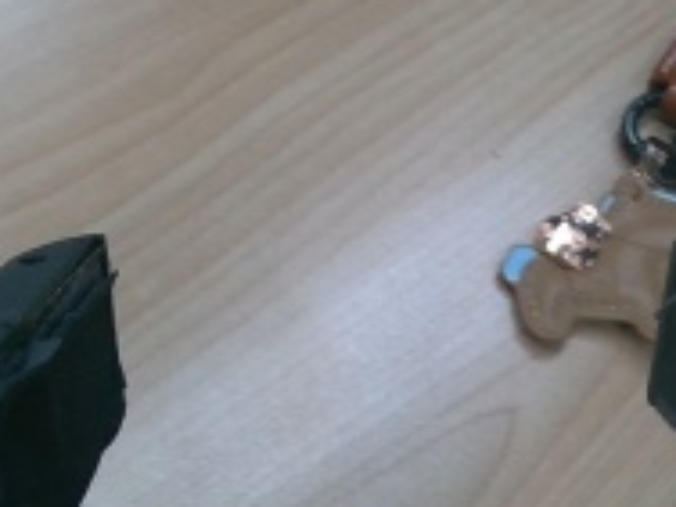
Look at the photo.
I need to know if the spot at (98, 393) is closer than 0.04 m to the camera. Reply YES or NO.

NO

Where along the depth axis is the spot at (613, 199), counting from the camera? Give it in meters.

0.199 m

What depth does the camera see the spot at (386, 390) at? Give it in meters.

0.172 m

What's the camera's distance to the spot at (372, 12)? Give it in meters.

0.239 m

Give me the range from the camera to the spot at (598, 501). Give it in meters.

0.161 m

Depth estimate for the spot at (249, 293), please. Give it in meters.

0.184 m

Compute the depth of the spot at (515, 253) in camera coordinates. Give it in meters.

0.191 m

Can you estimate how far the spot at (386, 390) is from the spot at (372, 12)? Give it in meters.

0.123 m

